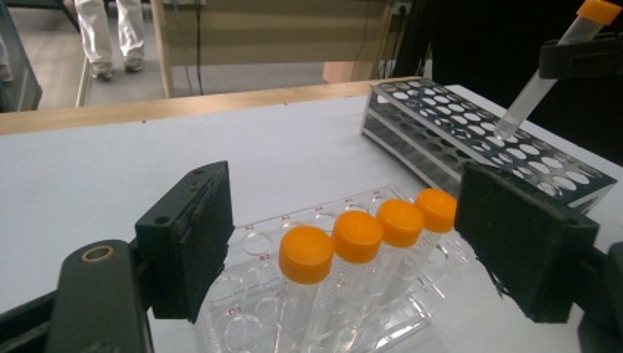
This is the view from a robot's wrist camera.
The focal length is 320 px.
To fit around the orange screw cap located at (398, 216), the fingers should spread 0.019 metres.
